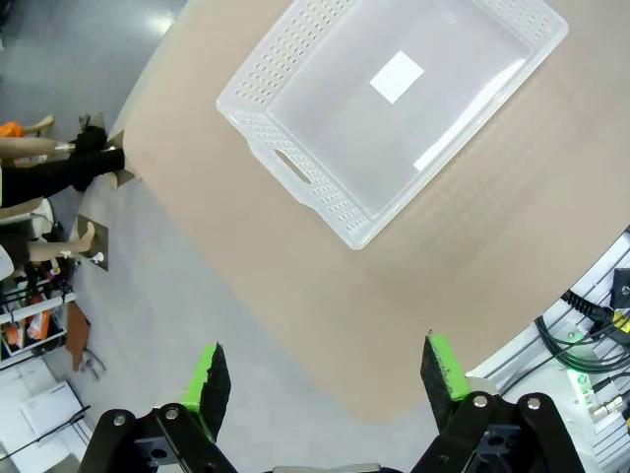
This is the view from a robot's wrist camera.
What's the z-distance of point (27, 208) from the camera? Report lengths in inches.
42 in.
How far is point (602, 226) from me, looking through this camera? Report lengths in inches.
About 11 in from the camera.
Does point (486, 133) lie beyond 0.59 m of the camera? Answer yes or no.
No
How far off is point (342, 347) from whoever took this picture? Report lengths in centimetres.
It's 43 cm away.
